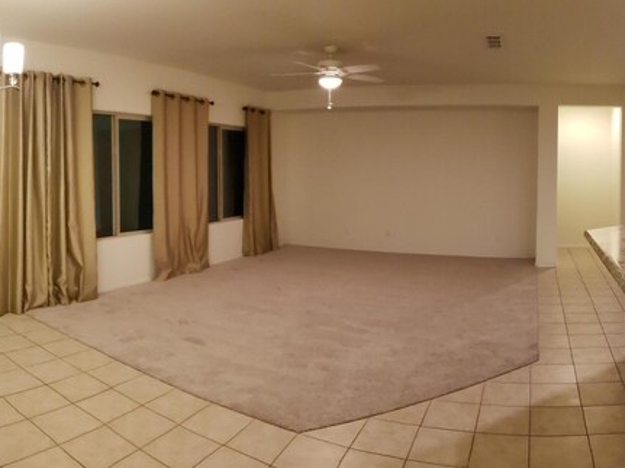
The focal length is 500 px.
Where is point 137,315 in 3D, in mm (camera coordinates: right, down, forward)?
(-1554, 716, 4307)

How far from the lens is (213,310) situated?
14.7 feet

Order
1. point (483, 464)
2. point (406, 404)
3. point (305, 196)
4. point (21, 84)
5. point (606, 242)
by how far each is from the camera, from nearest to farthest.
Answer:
point (606, 242)
point (483, 464)
point (406, 404)
point (21, 84)
point (305, 196)

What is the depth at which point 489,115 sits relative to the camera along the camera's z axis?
7.19 meters

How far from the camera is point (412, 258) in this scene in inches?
286

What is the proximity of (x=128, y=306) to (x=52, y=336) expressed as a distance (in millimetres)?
897

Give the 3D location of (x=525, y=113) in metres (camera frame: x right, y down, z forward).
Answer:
(2.97, -1.69, 7.07)

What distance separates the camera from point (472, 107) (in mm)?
6875

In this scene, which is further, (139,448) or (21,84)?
(21,84)

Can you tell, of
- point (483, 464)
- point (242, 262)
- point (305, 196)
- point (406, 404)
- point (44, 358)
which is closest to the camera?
point (483, 464)

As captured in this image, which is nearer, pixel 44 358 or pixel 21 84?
pixel 44 358

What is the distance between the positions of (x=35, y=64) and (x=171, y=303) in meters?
2.54

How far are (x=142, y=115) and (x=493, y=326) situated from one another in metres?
4.18

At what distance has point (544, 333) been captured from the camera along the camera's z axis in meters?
3.92

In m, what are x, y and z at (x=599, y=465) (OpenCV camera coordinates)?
(1.20, 0.97, 2.18)

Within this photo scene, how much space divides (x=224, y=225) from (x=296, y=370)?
3.94 metres

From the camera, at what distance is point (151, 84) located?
5.46 metres

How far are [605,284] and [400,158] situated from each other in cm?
323

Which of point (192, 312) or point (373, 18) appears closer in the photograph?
point (373, 18)

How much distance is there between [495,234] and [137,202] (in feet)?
16.4

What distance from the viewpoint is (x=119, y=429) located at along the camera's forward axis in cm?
242

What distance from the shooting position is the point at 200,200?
242 inches

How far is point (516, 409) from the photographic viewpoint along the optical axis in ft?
8.84
